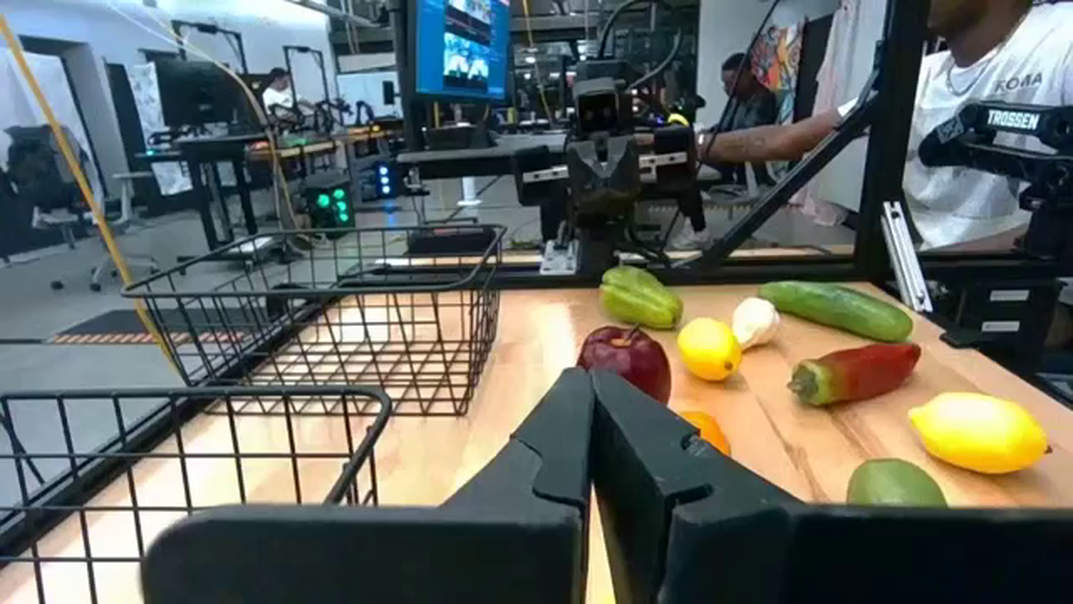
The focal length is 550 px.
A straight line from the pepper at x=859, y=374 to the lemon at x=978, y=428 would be four inches long.
